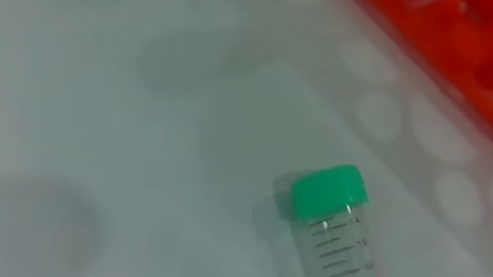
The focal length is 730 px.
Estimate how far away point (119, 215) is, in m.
0.20
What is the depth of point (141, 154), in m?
0.20
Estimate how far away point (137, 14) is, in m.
0.22
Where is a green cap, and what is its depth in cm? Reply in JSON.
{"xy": [324, 192], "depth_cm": 19.8}
